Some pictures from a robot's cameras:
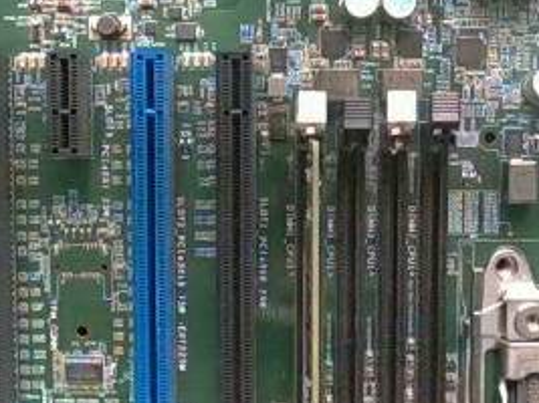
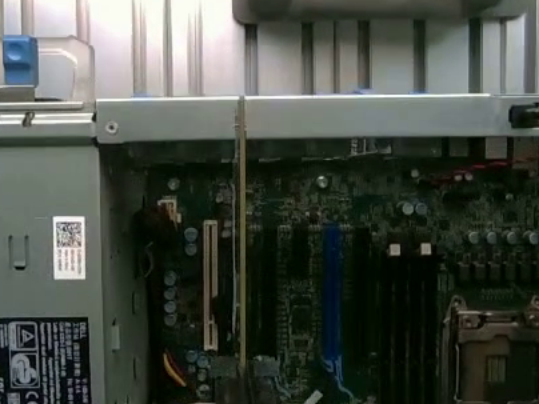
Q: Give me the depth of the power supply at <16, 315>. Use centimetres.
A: 20.4
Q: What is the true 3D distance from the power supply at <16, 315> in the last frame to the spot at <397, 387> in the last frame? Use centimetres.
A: 26.6
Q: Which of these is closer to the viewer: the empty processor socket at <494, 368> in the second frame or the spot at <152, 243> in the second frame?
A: spot at <152, 243> in the second frame
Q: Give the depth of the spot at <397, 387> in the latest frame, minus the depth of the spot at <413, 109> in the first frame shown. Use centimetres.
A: 19.4
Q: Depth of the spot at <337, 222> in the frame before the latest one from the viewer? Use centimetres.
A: 19.8
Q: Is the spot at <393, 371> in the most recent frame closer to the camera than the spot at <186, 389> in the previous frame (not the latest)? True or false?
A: False
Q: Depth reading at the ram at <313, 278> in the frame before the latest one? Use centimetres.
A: 19.7
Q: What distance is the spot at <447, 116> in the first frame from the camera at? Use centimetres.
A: 17.8
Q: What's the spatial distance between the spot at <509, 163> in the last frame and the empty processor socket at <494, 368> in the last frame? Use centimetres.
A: 14.2
